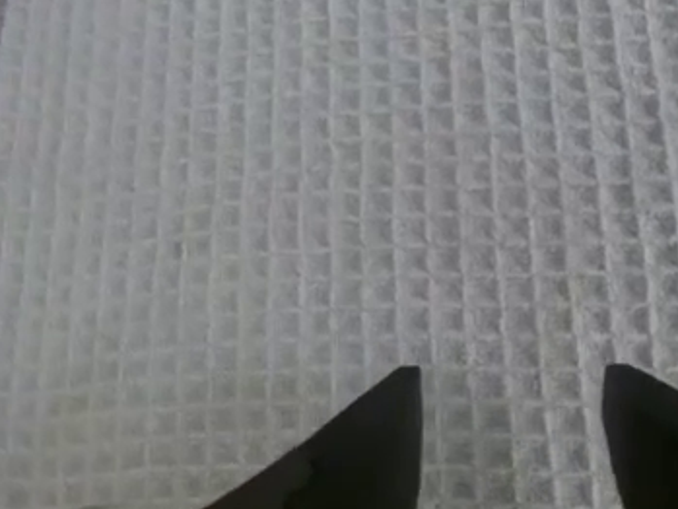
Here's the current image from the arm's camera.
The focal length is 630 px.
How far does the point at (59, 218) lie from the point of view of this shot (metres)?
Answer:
0.180 metres.
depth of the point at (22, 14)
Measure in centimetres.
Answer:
20.5 centimetres.
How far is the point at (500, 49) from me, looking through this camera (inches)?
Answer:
5.7 inches.
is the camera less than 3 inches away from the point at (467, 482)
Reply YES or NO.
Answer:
NO.
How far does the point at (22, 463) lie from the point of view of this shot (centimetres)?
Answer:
16.6 centimetres.
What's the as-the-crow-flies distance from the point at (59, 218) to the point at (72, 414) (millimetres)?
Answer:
51 millimetres.
